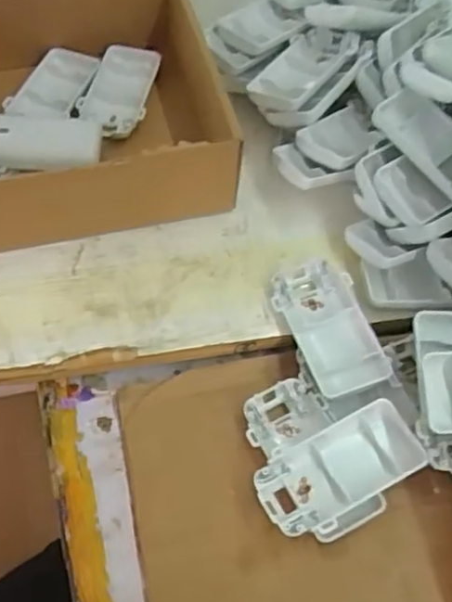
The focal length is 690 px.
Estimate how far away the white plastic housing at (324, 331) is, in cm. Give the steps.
Edge pixels: (297, 268), (359, 393)
Actual size ≈ 9.0 cm
Apparent size = √((359 - 297)² + (393 - 268)²) = 140 px
Distance from the camera = focal length × actual size / apparent size = 690 × 9.0 / 140 = 44.4 cm
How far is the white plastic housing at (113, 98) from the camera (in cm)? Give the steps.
Edge pixels: (152, 50), (105, 138)
Actual size ≈ 7.9 cm
Apparent size = √((152 - 105)² + (138 - 50)²) = 100 px
Distance from the camera = focal length × actual size / apparent size = 690 × 7.9 / 100 = 54.5 cm
